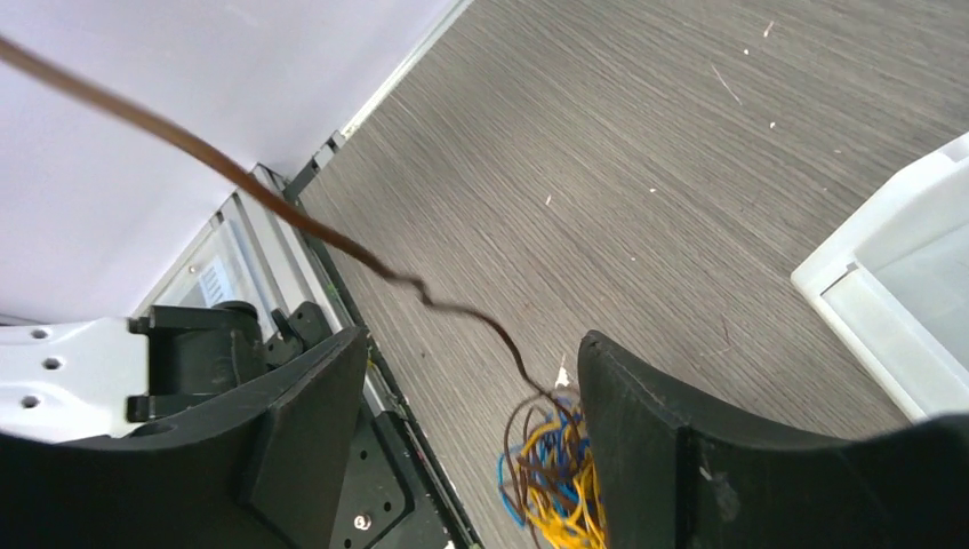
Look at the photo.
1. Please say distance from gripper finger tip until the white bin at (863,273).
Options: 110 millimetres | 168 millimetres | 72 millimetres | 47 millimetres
168 millimetres
